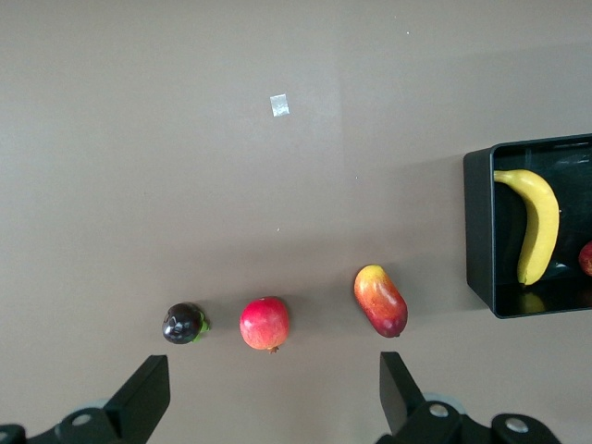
Moving the gripper 22 centimetres ahead, are its fingertips carried past the round red crowned fruit near (265, 324)?
=> no
Which sideways direction should the gripper take to stay clear of the oblong red-yellow fruit near (379, 300)?
=> left
right or left: where does the oblong red-yellow fruit near (379, 300) have to go to get to the small dark fruit near (183, 324)?
=> left
Toward the round red crowned fruit near (265, 324): must the oblong red-yellow fruit near (379, 300) shift left or right in the frame?
=> left
